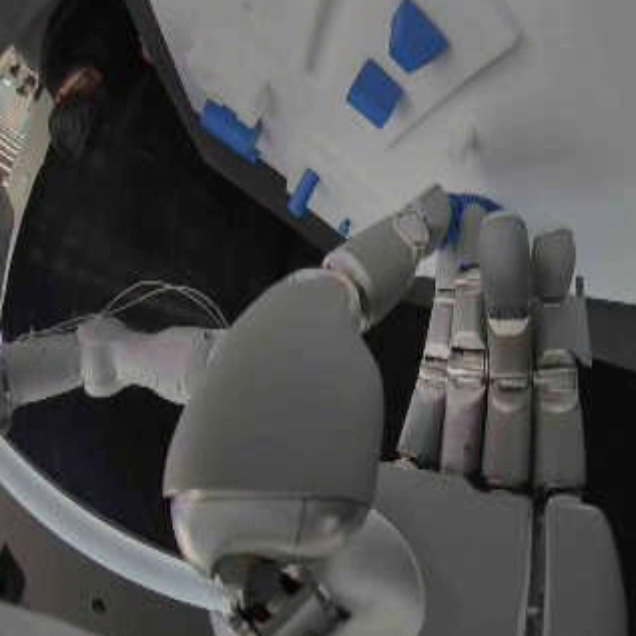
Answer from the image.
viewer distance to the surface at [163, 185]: 48.5 inches
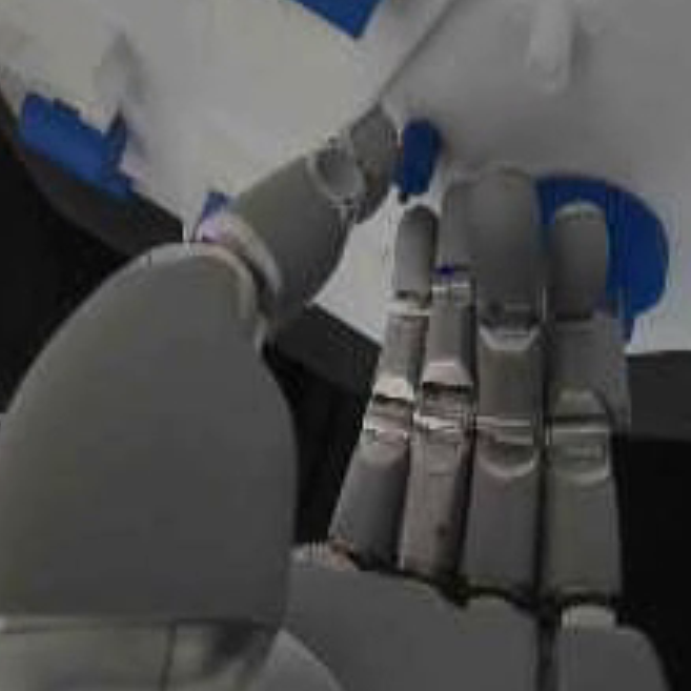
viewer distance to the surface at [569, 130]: 4.1 inches
